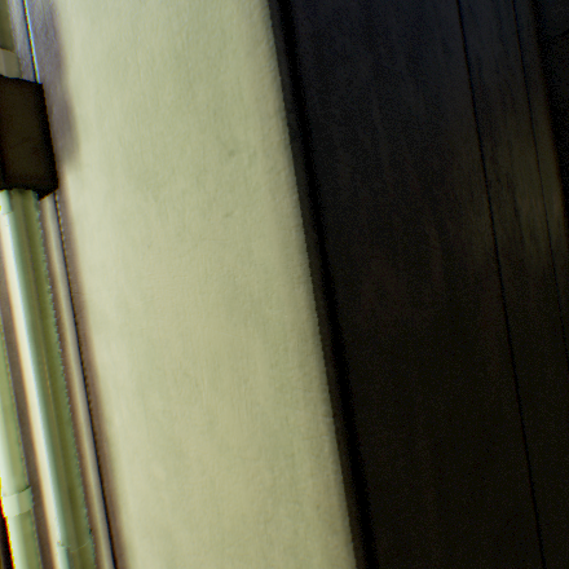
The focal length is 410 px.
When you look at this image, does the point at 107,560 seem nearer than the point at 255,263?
No

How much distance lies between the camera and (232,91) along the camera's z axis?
685mm

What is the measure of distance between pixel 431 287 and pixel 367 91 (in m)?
0.44

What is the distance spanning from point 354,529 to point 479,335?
27.4 inches

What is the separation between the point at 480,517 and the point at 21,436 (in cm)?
171

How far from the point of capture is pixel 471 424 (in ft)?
3.34

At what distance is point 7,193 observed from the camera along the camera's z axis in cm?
114

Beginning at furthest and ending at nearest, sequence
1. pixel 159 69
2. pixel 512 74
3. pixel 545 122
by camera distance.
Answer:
1. pixel 545 122
2. pixel 512 74
3. pixel 159 69

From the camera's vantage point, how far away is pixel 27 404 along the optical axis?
1.63 m

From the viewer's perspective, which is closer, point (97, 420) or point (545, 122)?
point (97, 420)

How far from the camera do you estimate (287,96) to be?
0.62 metres

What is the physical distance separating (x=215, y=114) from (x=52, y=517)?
163cm

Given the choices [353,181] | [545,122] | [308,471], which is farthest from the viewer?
[545,122]

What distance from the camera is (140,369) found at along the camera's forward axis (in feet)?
3.30

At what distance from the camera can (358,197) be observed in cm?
74

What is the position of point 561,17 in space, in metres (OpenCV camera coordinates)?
(1.65, -1.59, 2.37)

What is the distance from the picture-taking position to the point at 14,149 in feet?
3.68

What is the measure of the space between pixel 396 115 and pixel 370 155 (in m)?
0.18

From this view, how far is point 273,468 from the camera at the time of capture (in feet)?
2.38

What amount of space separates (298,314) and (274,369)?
0.37ft

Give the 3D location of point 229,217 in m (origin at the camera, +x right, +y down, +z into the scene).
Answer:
(-0.09, -0.12, 0.73)

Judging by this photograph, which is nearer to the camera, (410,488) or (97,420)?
(410,488)

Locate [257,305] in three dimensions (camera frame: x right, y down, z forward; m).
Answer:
(-0.04, 0.04, 0.70)
